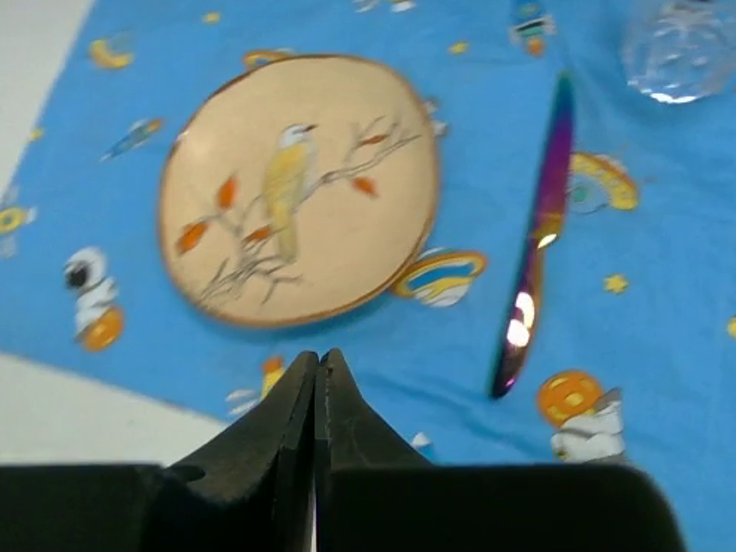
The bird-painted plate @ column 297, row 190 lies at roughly 0.397m from the camera.
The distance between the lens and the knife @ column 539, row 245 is 0.350m.
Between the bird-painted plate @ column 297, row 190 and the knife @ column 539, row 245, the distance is 0.161m.
